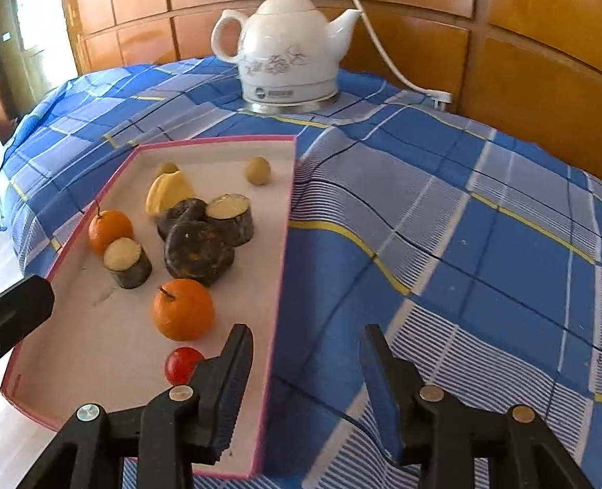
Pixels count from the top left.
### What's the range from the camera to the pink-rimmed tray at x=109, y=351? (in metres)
0.183 metres

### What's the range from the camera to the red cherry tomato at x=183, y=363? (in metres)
0.157 metres

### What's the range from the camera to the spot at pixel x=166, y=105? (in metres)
0.456 metres

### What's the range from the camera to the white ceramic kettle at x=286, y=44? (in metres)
0.358 metres

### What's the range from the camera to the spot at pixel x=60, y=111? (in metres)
0.603 metres

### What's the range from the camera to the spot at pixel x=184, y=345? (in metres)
0.188 metres

